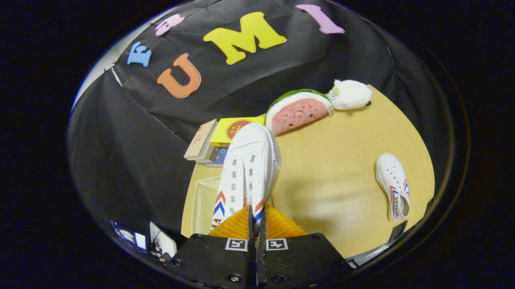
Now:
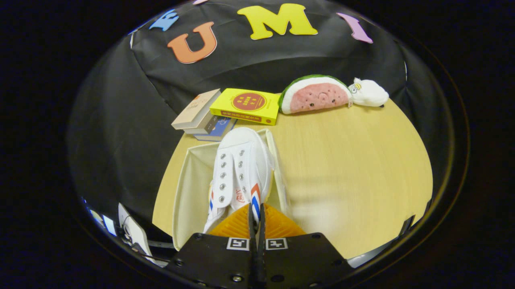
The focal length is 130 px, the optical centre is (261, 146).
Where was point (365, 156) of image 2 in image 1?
[344, 168]
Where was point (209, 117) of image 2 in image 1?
[212, 148]
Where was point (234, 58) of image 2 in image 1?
[220, 87]
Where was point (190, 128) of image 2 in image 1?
[199, 159]
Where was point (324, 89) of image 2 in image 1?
[298, 107]
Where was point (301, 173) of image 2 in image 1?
[283, 190]
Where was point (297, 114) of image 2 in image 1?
[280, 134]
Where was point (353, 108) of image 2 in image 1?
[336, 115]
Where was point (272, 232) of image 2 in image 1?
on the gripper
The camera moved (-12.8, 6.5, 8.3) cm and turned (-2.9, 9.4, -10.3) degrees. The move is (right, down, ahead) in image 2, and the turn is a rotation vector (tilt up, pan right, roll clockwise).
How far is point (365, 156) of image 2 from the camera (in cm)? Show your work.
In image 1: (344, 168)
Lens distortion: too large to triangulate
Depth by eye ~ 28.9 cm
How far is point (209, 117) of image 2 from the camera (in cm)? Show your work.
In image 1: (212, 148)
Lens distortion: too large to triangulate
Depth by eye ~ 49.3 cm
